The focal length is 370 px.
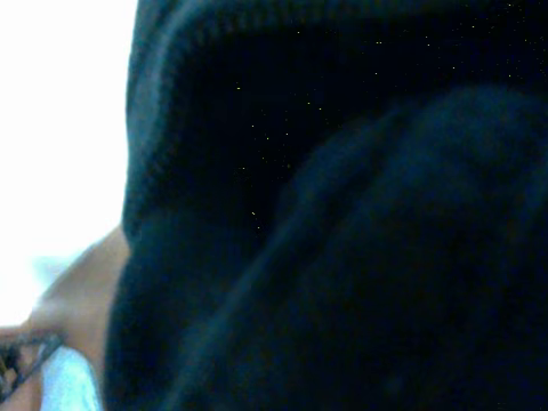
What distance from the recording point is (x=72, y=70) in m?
0.419

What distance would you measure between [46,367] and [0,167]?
525 mm

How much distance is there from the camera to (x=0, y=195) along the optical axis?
59.7cm

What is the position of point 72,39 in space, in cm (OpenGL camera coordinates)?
(-20.8, 17.2, -38.5)

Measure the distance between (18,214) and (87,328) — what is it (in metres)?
0.261

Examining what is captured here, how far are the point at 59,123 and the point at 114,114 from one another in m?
0.070

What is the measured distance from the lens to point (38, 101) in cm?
44.6

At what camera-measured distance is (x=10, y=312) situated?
3.360 feet

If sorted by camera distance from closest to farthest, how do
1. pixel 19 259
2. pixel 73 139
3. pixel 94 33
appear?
pixel 94 33 < pixel 73 139 < pixel 19 259

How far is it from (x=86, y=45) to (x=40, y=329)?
32.21 inches

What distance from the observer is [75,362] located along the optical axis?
736 mm

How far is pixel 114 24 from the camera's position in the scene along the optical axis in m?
0.382

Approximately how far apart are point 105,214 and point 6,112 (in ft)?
1.016

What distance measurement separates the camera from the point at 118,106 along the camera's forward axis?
48.6 centimetres

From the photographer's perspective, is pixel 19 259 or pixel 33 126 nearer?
pixel 33 126

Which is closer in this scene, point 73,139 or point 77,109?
point 77,109

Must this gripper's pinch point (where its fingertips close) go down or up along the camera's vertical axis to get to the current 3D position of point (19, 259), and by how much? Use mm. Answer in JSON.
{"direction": "down", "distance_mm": 84}

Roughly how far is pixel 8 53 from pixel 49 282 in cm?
71.4

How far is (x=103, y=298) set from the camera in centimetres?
72.4

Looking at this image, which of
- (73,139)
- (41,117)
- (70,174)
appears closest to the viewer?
(41,117)

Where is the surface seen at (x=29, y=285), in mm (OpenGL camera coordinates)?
(-603, -198, -923)

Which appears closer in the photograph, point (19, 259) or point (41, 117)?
point (41, 117)

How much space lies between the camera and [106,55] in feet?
1.351

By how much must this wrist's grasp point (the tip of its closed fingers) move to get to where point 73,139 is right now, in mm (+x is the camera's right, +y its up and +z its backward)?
(-282, 126, -428)

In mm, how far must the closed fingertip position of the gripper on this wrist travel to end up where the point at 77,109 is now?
479

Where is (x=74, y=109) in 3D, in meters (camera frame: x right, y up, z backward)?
(-0.251, 0.122, -0.471)
